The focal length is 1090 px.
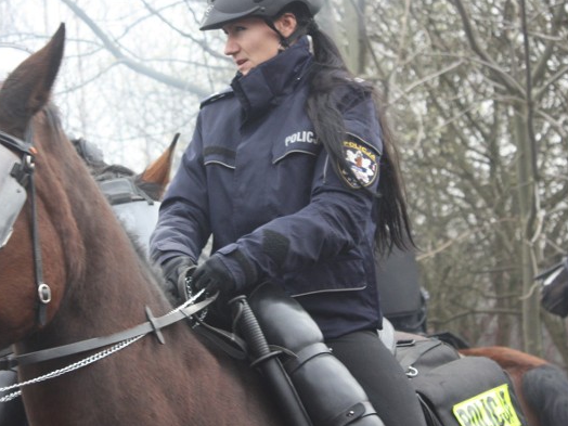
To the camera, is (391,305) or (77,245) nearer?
(77,245)

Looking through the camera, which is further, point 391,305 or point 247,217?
point 391,305

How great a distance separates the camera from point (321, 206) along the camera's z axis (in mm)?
3166

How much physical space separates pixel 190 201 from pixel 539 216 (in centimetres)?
597

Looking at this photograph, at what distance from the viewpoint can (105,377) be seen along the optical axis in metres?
2.75

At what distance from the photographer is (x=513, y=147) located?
1212 cm

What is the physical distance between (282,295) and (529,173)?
703cm

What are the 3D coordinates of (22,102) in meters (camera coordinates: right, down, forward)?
(-0.64, -0.27, 2.64)

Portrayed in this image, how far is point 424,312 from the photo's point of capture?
732 cm

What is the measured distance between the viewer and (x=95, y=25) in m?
11.9

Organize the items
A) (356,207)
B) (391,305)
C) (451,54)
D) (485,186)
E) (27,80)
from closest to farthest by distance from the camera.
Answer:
(27,80), (356,207), (391,305), (451,54), (485,186)

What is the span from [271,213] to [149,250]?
1.39 feet

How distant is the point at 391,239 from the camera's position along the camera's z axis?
3.77 m

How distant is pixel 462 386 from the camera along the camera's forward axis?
3.72m

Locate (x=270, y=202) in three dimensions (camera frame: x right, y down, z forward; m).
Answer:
(-0.04, -0.03, 3.29)

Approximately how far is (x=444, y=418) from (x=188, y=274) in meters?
0.99

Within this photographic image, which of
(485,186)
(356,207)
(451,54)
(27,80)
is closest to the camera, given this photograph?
(27,80)

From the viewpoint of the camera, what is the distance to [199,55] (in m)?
14.1

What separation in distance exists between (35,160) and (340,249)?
1.00 m

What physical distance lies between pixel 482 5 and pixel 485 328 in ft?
13.2

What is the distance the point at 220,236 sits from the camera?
348 cm

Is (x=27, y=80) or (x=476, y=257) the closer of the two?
(x=27, y=80)

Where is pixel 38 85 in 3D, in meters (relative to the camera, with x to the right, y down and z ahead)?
(-0.60, -0.31, 2.66)
